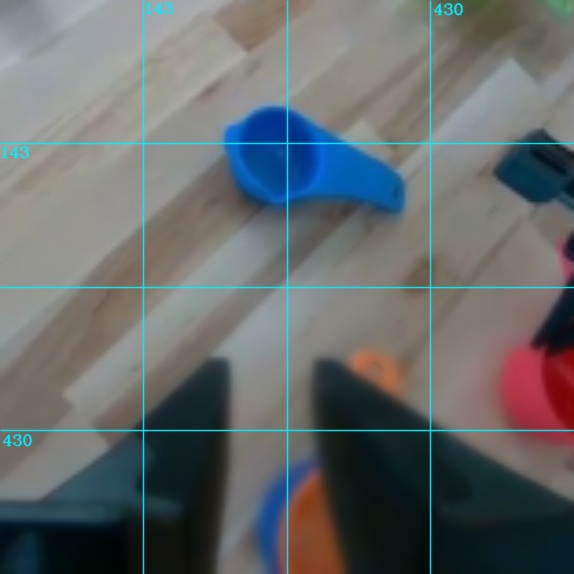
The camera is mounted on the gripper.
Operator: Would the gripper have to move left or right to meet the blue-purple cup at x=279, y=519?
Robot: Right.
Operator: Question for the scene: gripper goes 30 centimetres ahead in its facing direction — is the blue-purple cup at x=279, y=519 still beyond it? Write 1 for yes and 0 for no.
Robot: 0
